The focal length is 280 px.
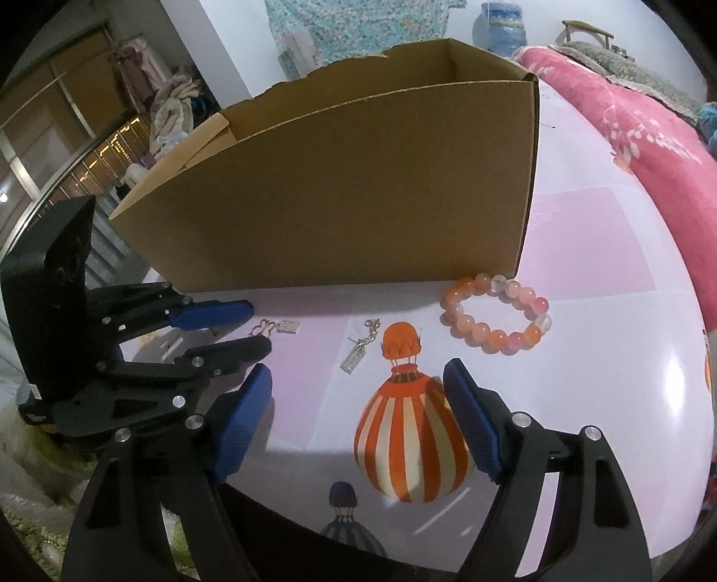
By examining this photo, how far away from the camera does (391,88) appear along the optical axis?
0.230m

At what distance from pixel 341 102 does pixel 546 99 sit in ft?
0.974

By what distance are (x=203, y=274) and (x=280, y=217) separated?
0.113 meters

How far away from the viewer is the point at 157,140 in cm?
130.4

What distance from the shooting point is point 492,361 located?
0.403ft

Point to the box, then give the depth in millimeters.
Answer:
[359, 188], 110 millimeters

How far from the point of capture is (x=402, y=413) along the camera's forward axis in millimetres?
124

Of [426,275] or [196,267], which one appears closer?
[426,275]

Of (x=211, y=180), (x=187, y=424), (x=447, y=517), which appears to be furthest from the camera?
(x=211, y=180)

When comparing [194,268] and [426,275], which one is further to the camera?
[194,268]

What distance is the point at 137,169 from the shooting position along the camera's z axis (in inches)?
50.38

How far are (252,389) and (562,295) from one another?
6.31 inches

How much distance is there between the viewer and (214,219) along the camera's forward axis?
139 mm

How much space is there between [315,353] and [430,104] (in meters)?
0.140

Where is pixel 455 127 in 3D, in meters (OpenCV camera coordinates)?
(0.035, -0.059, 0.078)

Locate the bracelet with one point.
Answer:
(494,320)

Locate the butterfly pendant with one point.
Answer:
[264,329]

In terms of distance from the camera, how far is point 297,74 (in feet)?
4.840

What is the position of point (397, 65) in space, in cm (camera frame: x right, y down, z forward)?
(4.3, -23.5, 20.6)

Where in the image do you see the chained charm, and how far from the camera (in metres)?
[359, 349], 0.152 metres

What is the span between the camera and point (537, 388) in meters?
0.105
